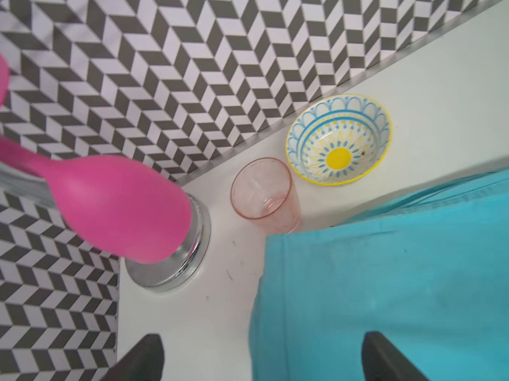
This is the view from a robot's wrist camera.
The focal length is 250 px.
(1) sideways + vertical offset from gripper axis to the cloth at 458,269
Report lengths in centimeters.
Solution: 20.7cm to the right, 8.5cm down
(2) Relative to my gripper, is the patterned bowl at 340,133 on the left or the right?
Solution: right
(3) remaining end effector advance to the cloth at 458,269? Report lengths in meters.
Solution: approximately 0.121m
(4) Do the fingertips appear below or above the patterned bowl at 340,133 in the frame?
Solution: below
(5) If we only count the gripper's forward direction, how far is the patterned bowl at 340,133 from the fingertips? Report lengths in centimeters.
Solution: approximately 28.1cm
